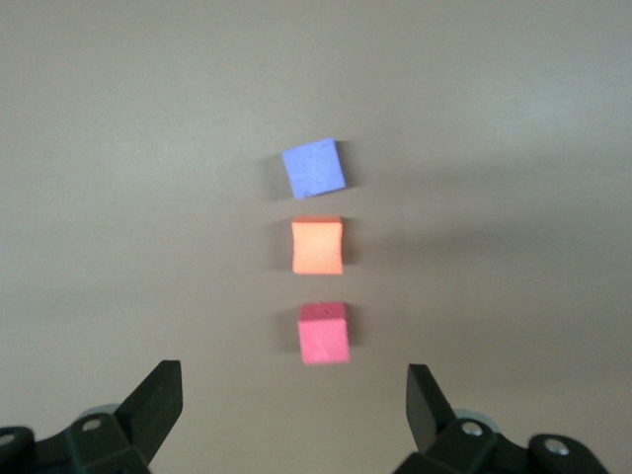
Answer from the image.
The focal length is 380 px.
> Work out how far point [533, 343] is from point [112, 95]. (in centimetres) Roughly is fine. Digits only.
67
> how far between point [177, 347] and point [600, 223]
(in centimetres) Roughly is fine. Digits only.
62
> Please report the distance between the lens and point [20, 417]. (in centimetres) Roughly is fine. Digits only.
59
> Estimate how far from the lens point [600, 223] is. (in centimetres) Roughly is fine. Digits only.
51
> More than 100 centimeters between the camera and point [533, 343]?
Nope
